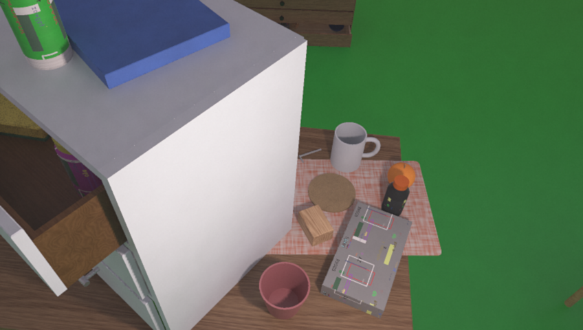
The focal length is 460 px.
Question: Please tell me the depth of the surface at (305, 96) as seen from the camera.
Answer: 250.5 centimeters or so.

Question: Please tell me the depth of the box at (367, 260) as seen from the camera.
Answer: 87.3 centimeters or so.

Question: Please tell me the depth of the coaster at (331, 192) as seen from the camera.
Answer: 101.2 centimeters or so.

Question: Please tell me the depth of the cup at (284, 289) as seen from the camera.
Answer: 86.4 centimeters or so.

